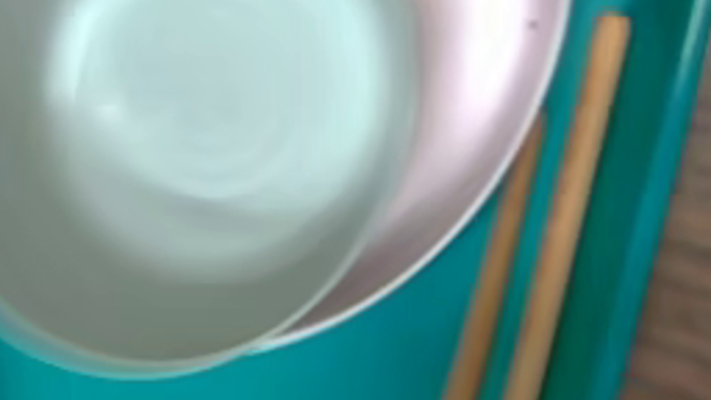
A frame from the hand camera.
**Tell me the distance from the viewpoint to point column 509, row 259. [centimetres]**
Maybe 21.1 cm.

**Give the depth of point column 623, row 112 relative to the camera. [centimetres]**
The camera is 20.4 cm from point column 623, row 112.

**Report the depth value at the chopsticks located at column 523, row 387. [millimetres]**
Roughly 210 mm from the viewpoint.

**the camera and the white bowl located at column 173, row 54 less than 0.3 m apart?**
Yes.

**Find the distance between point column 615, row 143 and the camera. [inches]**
The depth is 8.0 in.

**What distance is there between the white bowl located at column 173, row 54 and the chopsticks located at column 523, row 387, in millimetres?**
The distance is about 118 mm.

